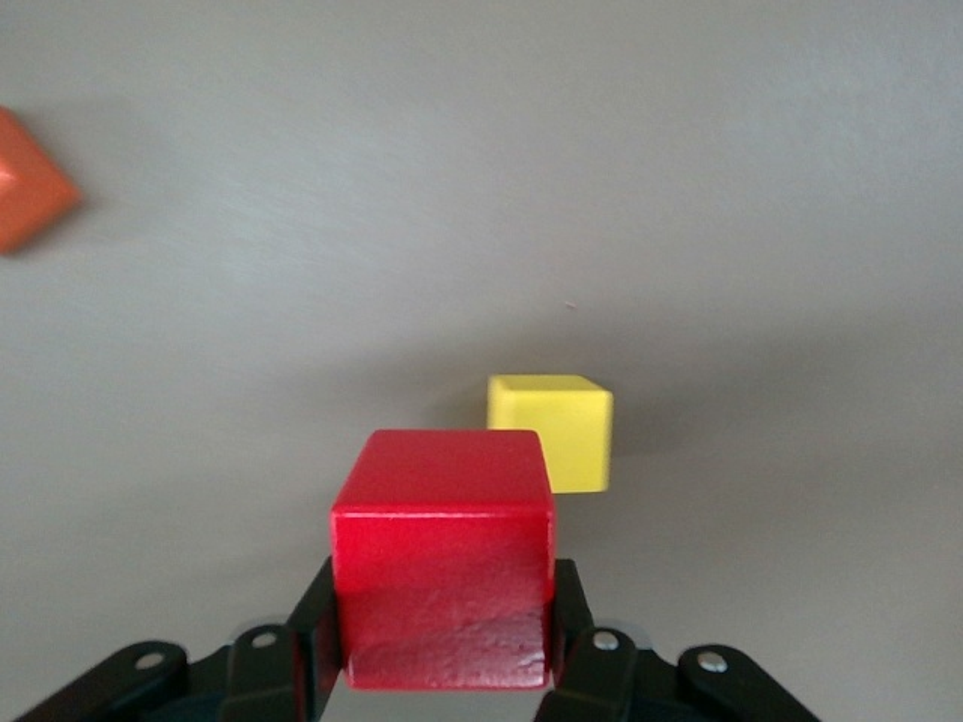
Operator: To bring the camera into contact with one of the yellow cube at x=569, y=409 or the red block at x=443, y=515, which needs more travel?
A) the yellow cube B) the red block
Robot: A
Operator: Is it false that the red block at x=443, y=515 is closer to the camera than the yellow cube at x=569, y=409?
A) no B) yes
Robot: A
